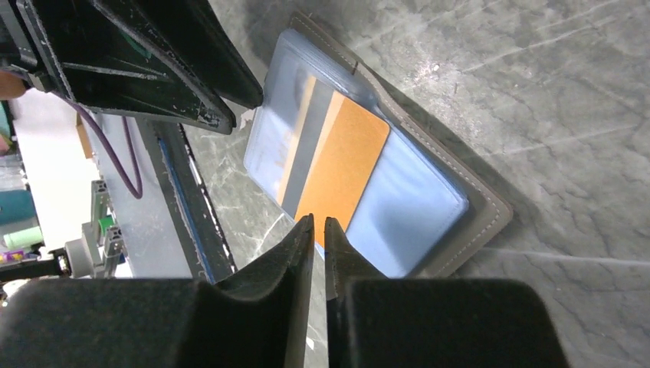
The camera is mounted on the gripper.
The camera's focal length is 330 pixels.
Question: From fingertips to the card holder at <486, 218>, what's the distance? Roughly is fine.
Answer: The separation between the fingertips and the card holder at <486, 218> measures 3 in.

